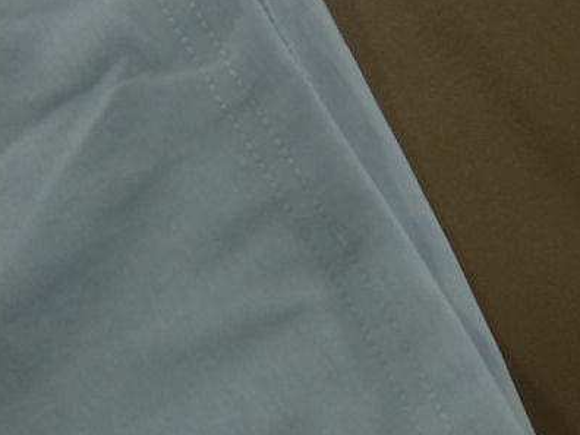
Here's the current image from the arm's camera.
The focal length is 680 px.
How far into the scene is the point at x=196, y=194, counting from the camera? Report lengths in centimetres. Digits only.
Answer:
15.9
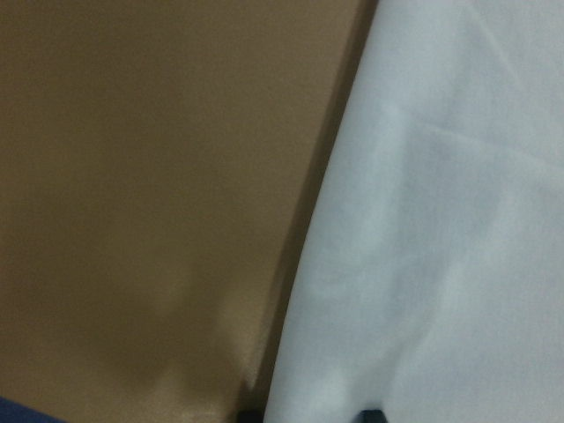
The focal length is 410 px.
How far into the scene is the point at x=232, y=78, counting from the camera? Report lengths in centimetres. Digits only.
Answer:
15.5
